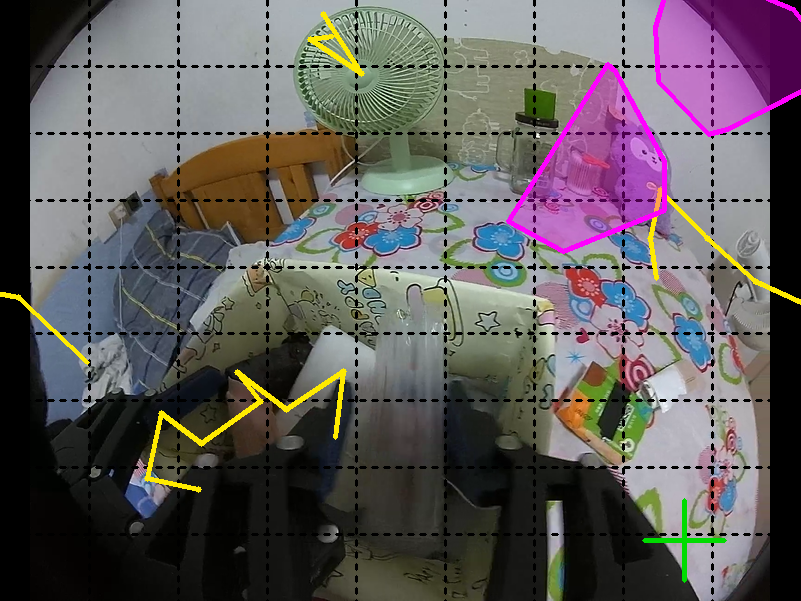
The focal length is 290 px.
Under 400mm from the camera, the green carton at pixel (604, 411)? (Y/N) Y.
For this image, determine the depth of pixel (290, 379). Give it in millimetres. 168mm.
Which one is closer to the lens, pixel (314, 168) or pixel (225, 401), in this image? Pixel (225, 401).
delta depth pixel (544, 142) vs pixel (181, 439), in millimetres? 212mm.
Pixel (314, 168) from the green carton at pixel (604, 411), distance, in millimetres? 743mm.
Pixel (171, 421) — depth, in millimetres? 108mm.
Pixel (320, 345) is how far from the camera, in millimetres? 161mm.
